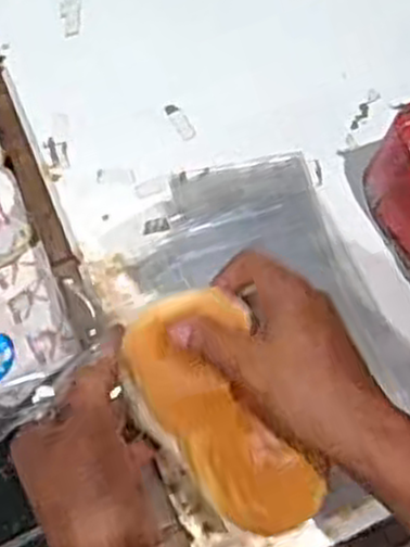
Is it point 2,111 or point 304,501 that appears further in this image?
point 2,111

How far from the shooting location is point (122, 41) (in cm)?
73.1

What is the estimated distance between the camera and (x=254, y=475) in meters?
0.48

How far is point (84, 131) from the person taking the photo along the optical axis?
2.278ft

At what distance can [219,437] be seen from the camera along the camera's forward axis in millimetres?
486

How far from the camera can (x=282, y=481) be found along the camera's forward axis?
1.577 feet

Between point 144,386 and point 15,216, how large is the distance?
0.25 m

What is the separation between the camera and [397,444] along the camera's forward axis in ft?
1.42

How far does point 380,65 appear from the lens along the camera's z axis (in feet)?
2.41

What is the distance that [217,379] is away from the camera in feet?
1.58

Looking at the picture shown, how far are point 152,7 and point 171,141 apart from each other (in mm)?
147

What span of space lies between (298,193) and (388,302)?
11.5 cm

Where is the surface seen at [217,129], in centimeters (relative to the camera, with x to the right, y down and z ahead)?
(1.1, -12.3, 70.1)

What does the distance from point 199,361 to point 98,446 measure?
7.9 centimetres

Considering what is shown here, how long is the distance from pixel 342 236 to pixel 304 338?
221 mm

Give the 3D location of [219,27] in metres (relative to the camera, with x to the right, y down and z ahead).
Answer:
(0.013, -0.227, 0.746)

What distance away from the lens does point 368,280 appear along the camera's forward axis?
2.126ft

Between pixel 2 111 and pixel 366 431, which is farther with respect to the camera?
pixel 2 111

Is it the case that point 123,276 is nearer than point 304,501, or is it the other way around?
point 304,501

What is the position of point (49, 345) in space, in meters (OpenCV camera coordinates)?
(-0.125, 0.056, 0.689)

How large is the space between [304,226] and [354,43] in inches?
7.83
